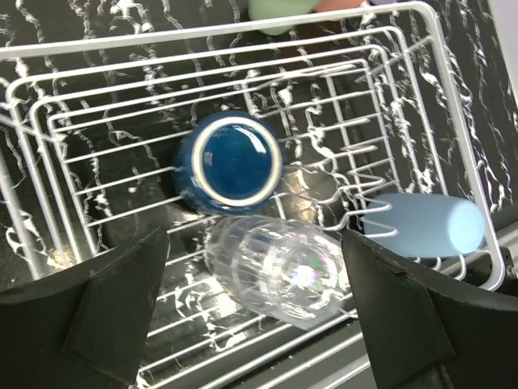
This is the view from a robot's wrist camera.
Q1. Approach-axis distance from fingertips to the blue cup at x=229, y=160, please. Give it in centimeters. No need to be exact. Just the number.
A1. 10

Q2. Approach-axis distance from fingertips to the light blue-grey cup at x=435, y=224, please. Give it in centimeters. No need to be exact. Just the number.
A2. 9

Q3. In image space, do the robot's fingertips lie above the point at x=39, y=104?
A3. no

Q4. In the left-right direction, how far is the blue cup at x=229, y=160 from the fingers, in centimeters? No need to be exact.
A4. 2 to the left

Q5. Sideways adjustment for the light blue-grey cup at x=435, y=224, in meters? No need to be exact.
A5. 0.17 to the right

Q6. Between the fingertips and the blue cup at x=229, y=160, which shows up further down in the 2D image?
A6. the fingertips

